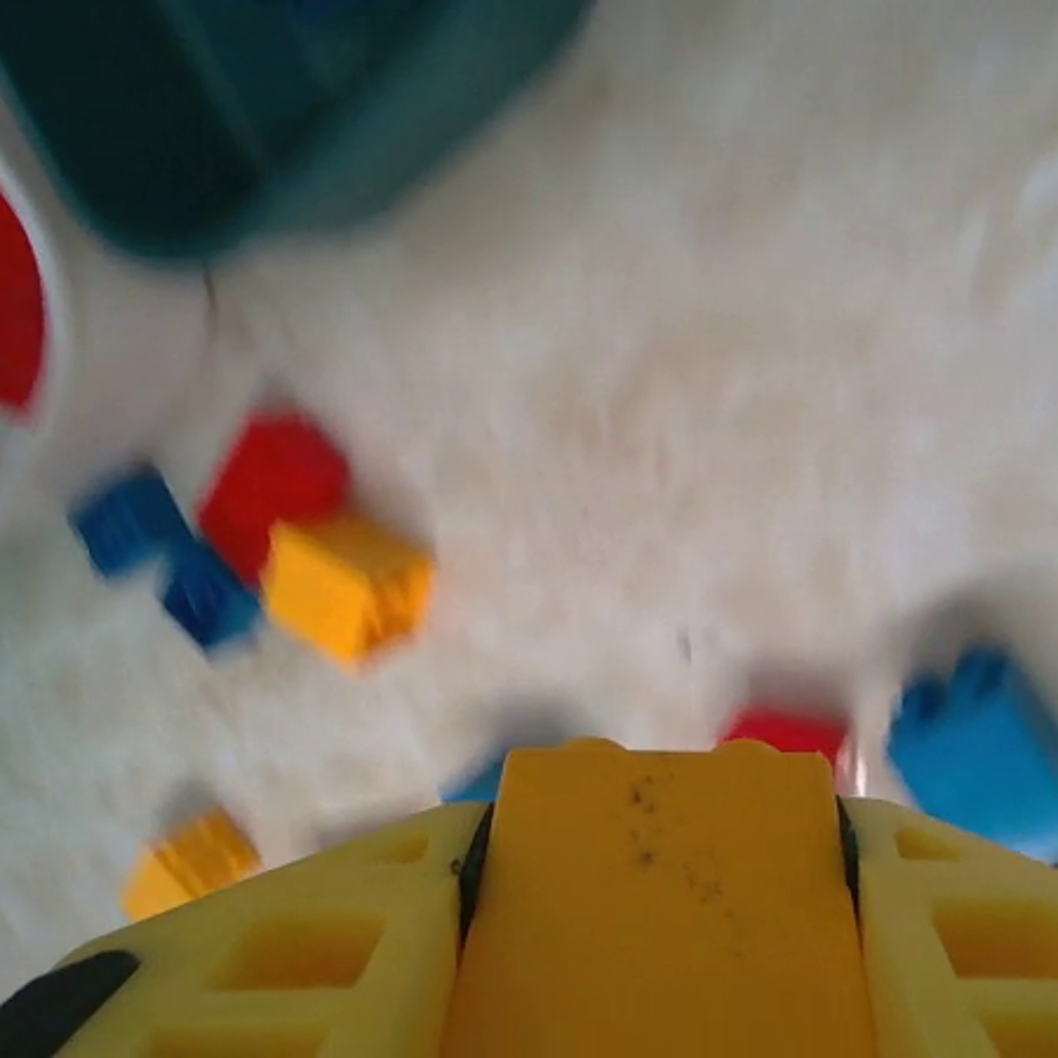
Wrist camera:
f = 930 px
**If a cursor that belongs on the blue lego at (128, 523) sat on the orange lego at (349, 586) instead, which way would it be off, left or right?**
Right

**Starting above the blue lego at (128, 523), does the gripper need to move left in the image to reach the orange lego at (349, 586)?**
No

